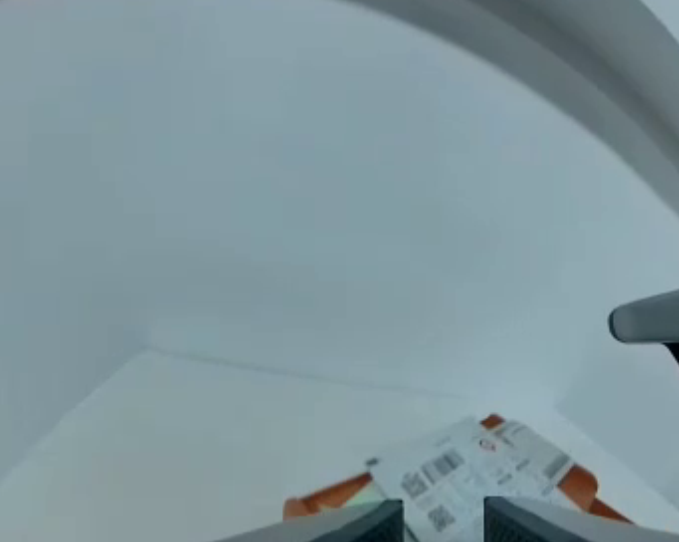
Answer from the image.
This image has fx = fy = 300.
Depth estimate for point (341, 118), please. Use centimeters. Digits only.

44.4

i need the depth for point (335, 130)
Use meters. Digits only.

0.445

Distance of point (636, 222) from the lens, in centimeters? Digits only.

47.0

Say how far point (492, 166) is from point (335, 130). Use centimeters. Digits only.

24.9

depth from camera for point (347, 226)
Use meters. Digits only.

0.458

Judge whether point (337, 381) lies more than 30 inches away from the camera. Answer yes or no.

no

